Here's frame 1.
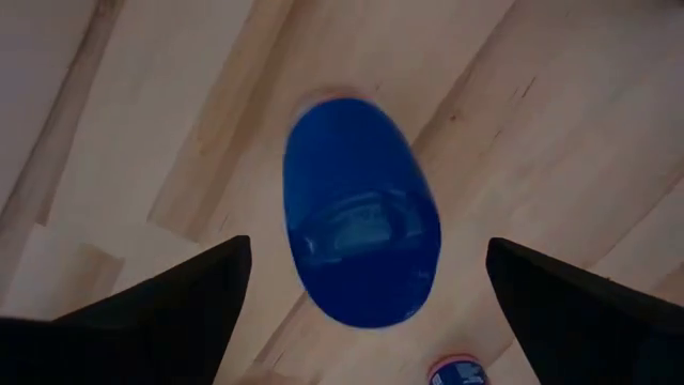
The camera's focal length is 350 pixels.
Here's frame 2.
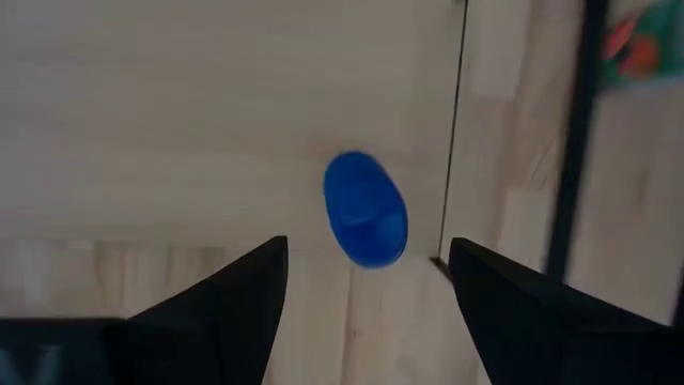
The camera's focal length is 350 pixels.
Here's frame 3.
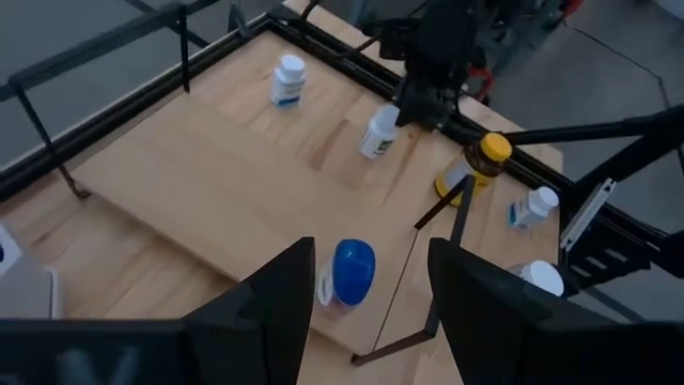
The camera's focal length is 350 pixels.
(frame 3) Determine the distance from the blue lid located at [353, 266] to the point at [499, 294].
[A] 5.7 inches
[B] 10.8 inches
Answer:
[B]
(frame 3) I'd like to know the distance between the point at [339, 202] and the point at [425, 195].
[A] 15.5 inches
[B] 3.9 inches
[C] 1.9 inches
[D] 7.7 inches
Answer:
[D]
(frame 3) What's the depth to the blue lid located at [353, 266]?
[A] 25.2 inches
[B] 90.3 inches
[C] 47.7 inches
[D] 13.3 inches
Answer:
[D]
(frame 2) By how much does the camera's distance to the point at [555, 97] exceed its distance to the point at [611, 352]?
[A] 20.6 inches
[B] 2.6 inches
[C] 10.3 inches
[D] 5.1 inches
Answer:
[C]
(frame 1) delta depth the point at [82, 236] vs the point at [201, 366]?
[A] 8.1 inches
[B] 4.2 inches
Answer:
[B]
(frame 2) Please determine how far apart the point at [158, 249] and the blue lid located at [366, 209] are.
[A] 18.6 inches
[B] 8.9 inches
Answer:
[B]
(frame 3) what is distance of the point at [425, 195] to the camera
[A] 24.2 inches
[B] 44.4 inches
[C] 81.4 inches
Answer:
[A]
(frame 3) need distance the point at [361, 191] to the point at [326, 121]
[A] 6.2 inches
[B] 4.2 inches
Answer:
[A]
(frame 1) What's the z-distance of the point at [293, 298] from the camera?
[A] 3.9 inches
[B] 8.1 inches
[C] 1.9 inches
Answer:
[B]
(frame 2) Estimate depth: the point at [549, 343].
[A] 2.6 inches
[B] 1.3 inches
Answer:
[A]
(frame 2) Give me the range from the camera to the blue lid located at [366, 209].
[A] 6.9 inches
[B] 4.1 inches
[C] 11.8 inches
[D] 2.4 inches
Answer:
[A]
